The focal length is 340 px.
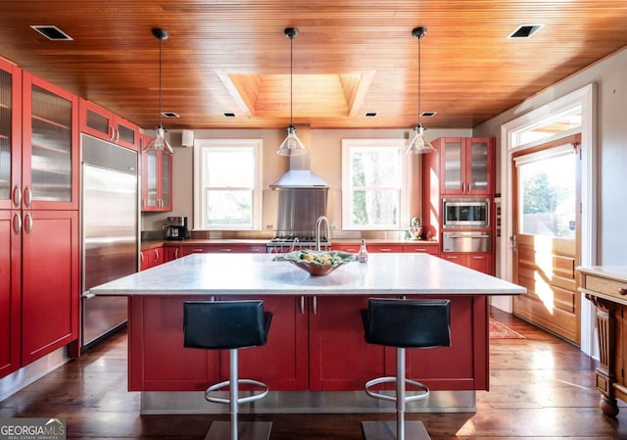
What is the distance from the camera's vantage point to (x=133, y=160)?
12.7 ft

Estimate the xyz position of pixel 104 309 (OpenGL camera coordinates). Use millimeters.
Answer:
(-2064, -880, -3396)

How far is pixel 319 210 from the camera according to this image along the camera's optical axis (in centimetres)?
523

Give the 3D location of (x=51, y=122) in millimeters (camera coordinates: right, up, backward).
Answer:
(-2098, 776, -2756)

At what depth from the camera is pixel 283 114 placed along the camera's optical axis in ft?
15.0

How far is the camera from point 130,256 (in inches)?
150

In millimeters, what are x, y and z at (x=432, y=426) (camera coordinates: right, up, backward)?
(724, -1257, -2094)

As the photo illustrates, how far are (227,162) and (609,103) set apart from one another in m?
4.61

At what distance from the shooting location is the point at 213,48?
109 inches

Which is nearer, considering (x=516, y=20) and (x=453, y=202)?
(x=516, y=20)

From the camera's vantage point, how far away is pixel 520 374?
108 inches

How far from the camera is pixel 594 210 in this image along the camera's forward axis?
3064 millimetres

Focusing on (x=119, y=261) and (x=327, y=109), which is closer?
(x=119, y=261)

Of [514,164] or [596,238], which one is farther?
[514,164]

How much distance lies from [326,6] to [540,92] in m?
2.87

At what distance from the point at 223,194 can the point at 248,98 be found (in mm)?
1743

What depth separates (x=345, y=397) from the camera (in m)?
2.25

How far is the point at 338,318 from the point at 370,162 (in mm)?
3632

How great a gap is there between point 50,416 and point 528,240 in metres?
4.72

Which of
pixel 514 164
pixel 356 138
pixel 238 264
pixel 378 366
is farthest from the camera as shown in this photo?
pixel 356 138

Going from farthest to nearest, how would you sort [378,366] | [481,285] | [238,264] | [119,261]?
[119,261] > [238,264] > [378,366] > [481,285]

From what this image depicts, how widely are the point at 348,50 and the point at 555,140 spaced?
7.95 ft

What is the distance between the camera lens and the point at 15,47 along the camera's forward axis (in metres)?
2.76
